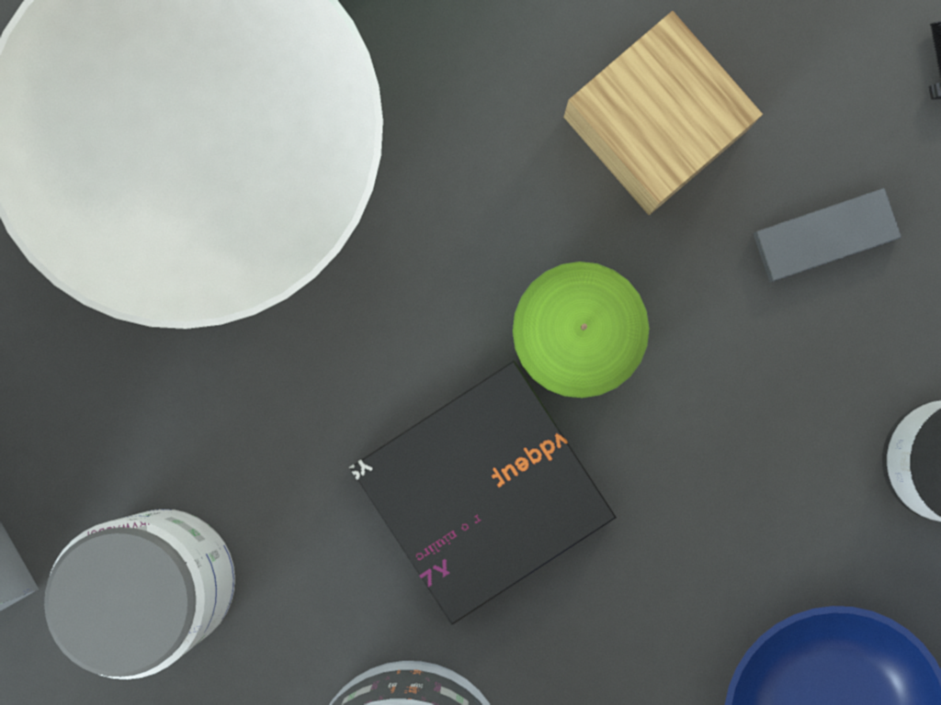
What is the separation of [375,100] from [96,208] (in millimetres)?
147

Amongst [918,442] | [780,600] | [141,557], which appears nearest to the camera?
[141,557]

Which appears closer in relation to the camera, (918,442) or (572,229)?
(918,442)

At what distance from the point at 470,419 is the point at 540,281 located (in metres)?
0.070

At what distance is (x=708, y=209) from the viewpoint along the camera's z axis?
1.127 m

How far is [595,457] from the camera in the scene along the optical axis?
1.124 metres

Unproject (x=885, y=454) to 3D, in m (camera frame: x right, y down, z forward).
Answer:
(0.189, 0.047, 1.114)

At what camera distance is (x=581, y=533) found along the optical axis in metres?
1.095

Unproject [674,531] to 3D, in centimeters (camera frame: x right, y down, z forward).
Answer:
(9.4, 8.2, 112.3)

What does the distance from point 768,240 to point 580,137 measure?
9.9 cm

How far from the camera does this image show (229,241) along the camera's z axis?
1120mm

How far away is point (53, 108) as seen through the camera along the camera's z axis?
3.632 ft

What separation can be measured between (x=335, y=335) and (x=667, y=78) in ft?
0.637

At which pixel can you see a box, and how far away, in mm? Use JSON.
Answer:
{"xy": [482, 492], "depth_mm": 1096}

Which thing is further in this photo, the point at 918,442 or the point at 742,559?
the point at 742,559

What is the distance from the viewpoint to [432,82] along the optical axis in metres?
1.129

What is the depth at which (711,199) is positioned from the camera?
1.127m

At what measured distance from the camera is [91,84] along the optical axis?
1.117m
